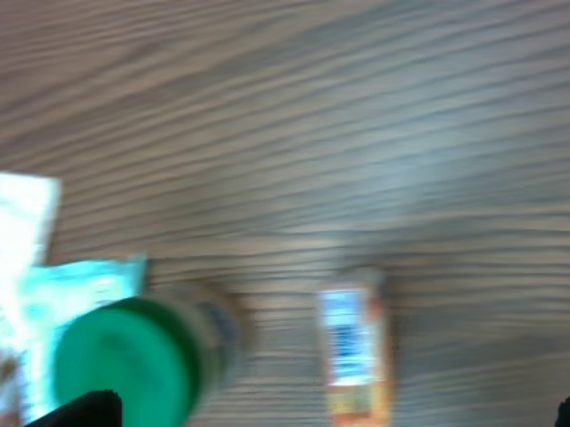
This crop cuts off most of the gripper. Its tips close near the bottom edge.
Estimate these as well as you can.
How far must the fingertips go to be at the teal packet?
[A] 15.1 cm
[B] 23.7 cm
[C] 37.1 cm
[B] 23.7 cm
